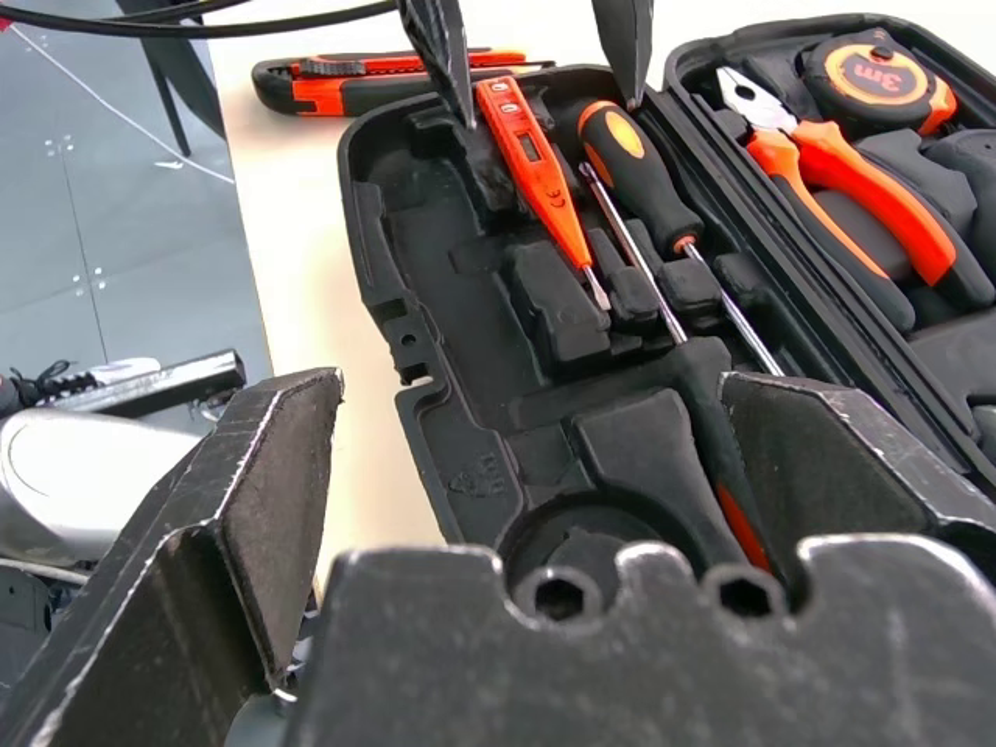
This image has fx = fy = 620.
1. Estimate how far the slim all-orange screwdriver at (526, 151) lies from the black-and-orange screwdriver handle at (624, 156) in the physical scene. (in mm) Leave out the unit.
41
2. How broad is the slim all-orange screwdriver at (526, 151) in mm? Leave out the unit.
16
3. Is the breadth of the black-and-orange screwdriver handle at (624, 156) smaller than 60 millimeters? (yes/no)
yes
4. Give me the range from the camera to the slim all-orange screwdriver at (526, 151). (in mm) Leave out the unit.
240
